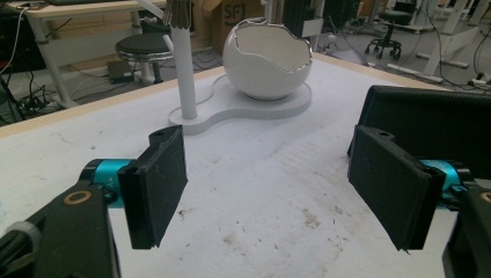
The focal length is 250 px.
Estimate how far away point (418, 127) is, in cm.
25.8
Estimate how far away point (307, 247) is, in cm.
20.4
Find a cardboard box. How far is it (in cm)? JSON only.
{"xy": [224, 12], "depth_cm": 241.4}
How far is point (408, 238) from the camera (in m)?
0.071
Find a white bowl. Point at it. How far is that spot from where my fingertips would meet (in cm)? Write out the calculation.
Where the fingertips would meet: pixel (267, 155), depth ≈ 11.4 cm
White bowl: pixel (275, 71), depth ≈ 33.2 cm
Ahead = object depth − fingertip depth = 33.2 − 11.4 = 21.8 cm
Right of the fingertips ≈ 2.9 cm
Down from the fingertips ≈ -9.7 cm
Total distance = √(ahead² + right² + down²) = √(21.8² + 2.9² + (-9.7)²) = 24.0 cm
